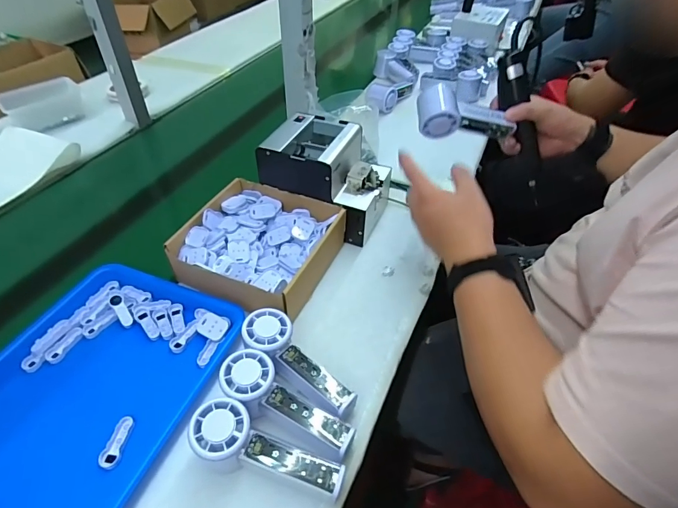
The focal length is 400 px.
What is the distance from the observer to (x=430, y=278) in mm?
601

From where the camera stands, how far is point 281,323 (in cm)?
46.9

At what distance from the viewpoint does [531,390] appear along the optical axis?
339 mm

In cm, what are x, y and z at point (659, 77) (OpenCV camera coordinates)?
(57.7, -32.1, 76.6)

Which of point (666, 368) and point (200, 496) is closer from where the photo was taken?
point (666, 368)

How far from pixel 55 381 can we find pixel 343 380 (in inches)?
14.02

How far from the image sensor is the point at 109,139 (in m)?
0.874

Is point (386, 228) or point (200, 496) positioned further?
point (386, 228)

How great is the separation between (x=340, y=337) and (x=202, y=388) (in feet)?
0.582

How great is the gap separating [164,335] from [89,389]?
0.110m

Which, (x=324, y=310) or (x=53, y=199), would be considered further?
(x=53, y=199)

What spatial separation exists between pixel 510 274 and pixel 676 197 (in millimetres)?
165

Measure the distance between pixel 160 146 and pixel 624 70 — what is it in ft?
3.407

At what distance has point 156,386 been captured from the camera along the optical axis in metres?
0.501

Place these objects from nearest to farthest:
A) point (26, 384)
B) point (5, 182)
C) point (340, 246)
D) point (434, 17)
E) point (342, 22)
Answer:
1. point (26, 384)
2. point (340, 246)
3. point (5, 182)
4. point (434, 17)
5. point (342, 22)

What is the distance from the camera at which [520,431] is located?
33.9 centimetres

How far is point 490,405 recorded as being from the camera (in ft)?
1.211

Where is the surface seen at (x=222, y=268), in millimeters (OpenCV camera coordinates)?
(-157, 20, 529)

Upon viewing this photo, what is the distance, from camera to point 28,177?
74.3 cm

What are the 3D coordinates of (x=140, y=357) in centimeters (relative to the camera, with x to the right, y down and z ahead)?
(-25.9, 13.4, 50.3)

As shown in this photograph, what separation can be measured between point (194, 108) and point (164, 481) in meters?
0.930

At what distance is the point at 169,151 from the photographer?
1.038 meters

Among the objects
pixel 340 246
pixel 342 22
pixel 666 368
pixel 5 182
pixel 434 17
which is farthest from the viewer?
pixel 342 22
